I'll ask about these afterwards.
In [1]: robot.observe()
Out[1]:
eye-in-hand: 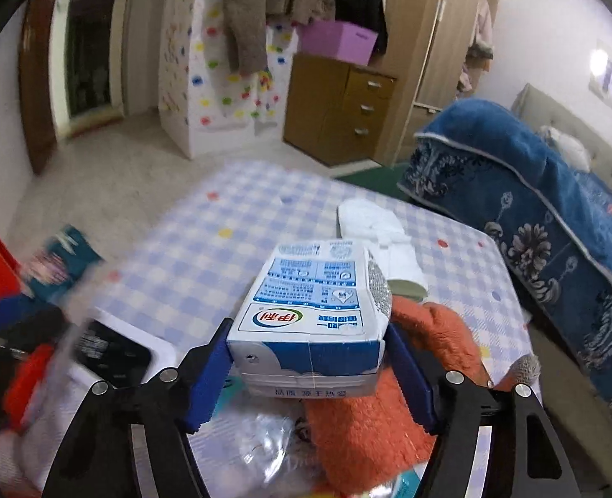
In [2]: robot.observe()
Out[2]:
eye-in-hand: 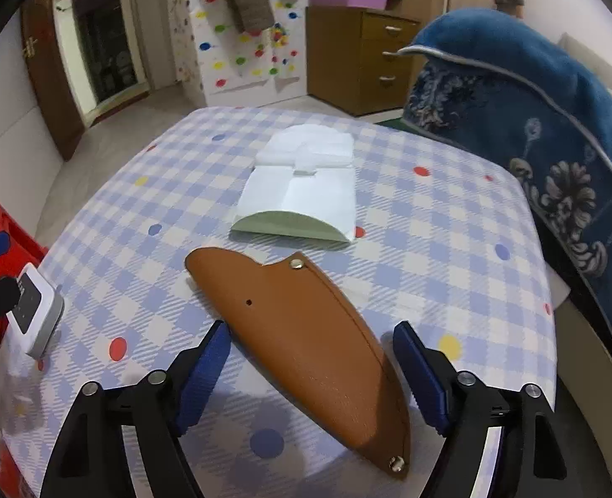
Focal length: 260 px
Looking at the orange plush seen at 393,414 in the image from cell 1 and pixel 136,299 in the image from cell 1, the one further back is pixel 136,299 in the image from cell 1.
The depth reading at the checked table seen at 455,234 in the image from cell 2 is 15.8 cm.
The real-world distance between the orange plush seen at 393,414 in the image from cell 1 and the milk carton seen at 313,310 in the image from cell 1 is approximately 8.3 cm.
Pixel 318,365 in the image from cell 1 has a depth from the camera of 10.0 cm.
